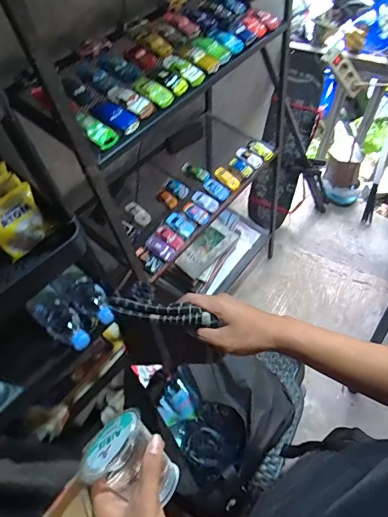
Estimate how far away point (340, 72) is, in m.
1.159
